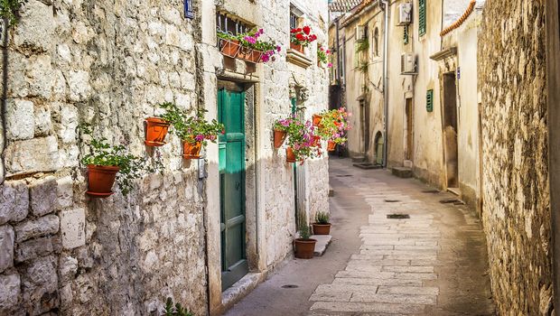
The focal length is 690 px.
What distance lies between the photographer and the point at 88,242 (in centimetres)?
418

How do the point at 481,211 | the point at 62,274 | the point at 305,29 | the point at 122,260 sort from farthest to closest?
the point at 481,211 → the point at 305,29 → the point at 122,260 → the point at 62,274

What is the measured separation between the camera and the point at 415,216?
13047mm

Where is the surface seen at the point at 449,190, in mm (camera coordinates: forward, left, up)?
(15875, -3903, -760)

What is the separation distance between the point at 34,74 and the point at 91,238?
3.87 ft

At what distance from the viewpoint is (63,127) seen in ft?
12.8

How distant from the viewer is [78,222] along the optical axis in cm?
401

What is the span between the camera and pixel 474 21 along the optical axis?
13109 millimetres

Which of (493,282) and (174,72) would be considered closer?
(174,72)

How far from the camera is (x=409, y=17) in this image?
20.2m

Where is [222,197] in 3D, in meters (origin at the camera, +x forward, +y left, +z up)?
(7.24, 0.60, -0.41)

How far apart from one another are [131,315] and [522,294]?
8.60ft

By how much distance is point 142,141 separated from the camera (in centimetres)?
507

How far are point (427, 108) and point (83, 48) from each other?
47.7ft

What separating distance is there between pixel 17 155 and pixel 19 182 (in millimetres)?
133

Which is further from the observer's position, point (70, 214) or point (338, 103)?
point (338, 103)

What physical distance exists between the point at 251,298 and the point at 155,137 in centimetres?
293

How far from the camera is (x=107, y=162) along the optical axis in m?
4.15

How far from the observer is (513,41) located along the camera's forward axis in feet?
16.1

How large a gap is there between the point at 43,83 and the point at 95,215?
1010mm

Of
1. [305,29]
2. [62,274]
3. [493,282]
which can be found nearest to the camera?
[62,274]

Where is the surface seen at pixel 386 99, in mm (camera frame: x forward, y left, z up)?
(23000, -3544, 1945)
